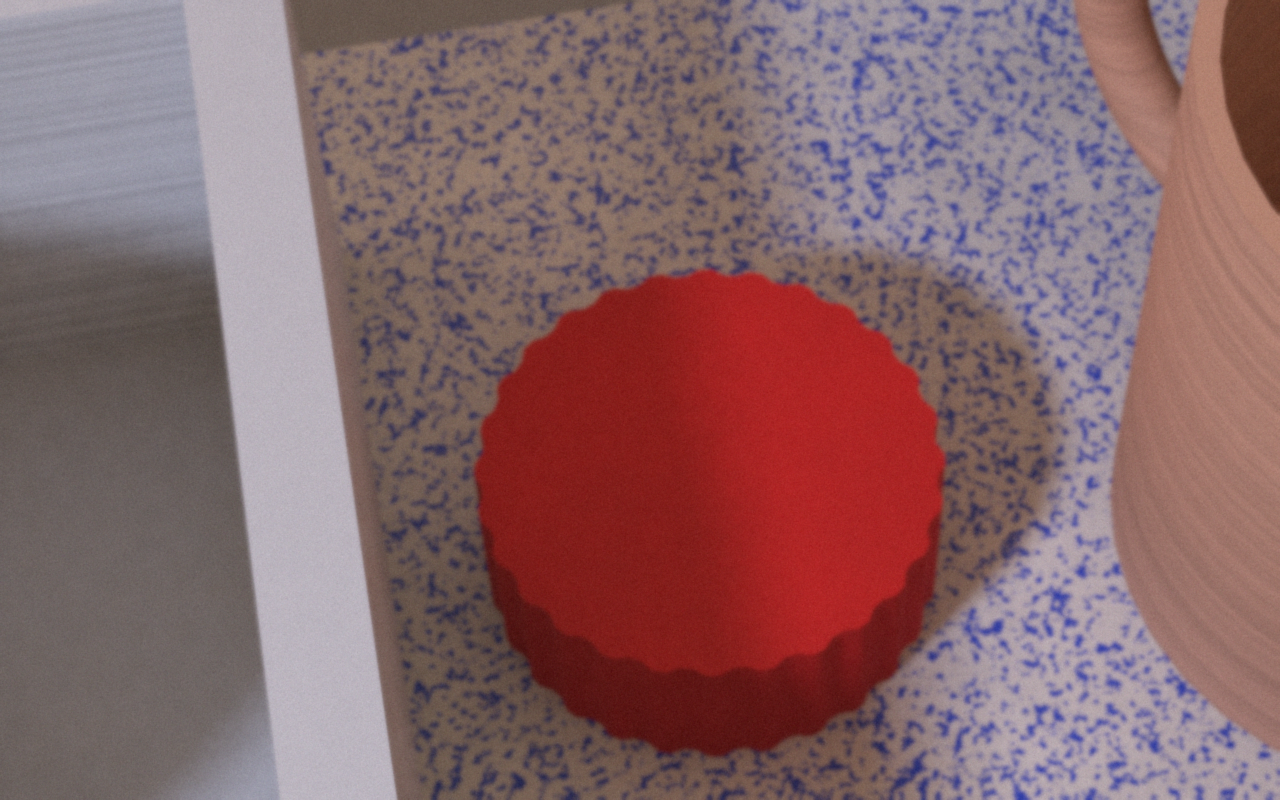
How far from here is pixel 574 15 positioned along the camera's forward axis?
0.462 metres

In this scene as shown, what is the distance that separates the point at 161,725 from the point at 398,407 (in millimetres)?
57

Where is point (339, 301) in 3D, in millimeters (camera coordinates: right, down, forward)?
(-39, -13, 394)

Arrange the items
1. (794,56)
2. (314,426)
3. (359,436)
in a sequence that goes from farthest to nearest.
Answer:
1. (794,56)
2. (359,436)
3. (314,426)

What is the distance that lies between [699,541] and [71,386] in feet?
0.319

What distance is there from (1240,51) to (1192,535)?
5.9 cm

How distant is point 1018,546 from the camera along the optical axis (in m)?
0.412

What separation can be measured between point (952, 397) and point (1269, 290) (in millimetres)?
102

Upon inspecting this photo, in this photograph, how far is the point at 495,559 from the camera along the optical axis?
0.387m

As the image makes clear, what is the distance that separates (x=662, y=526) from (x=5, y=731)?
90mm

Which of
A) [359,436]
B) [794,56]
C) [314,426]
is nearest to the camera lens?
[314,426]

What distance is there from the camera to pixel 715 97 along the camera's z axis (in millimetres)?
453

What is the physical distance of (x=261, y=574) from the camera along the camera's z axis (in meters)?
0.328

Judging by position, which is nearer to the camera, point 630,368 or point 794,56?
point 630,368

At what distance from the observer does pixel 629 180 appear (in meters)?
0.446

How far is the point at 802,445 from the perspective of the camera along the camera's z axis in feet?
1.292

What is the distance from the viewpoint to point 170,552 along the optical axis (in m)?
0.412

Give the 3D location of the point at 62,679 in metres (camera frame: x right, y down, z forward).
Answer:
(-0.076, 0.037, 0.403)

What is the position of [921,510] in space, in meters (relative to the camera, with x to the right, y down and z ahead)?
(0.036, 0.014, 0.388)

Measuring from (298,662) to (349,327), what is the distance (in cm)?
10.3

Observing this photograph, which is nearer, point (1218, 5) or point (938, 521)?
point (1218, 5)

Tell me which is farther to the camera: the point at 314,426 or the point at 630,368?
the point at 630,368

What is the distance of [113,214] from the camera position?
406 mm
